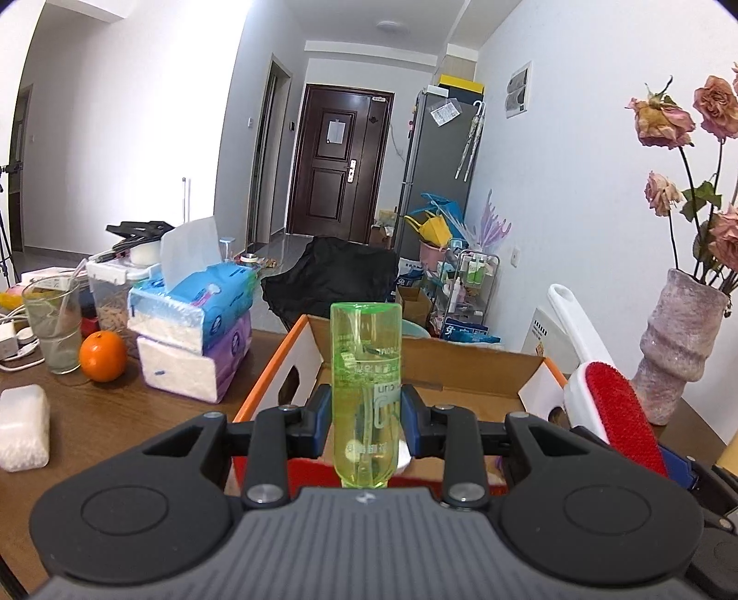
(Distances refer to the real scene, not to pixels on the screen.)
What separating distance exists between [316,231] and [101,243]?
9.237ft

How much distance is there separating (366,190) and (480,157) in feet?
6.954

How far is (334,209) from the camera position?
4.482m

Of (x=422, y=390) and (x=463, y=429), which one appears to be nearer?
(x=463, y=429)

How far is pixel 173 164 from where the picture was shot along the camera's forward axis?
7.224ft

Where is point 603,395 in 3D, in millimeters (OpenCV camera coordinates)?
(131, 49, 155)

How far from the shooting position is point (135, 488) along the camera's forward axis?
51 mm

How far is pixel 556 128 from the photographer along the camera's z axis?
4.255ft

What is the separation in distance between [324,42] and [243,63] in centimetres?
197.8

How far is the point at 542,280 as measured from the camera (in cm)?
137.5

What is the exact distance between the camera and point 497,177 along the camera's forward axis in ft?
6.807

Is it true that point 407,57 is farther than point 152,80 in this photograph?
Yes

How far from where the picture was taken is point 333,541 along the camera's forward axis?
47 millimetres

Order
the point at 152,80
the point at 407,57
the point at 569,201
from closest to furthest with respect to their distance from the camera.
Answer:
the point at 569,201
the point at 152,80
the point at 407,57

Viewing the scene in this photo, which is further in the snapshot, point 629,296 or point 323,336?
point 629,296

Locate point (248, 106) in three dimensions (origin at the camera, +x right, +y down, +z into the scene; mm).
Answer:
(-1031, -1746, 2498)

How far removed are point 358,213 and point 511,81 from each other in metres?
2.916

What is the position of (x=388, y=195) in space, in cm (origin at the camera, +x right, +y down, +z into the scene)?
(27.5, -148.1, 438.6)

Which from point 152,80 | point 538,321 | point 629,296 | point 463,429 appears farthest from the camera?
point 152,80

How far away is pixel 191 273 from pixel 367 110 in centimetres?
445.8

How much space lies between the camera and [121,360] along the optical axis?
32.3 centimetres

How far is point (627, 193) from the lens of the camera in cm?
82.5

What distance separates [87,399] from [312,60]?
15.690ft
